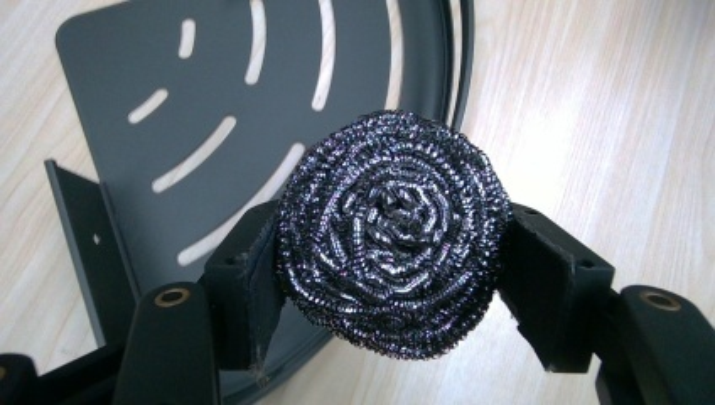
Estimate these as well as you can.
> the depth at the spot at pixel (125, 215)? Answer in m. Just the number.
0.186
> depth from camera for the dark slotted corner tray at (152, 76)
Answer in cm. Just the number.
20.2
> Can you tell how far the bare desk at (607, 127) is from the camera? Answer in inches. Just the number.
8.5
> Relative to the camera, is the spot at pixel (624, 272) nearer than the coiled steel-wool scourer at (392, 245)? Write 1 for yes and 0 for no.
0
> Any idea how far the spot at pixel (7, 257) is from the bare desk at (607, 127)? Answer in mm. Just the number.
332
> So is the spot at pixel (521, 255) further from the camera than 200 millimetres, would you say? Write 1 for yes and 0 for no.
0
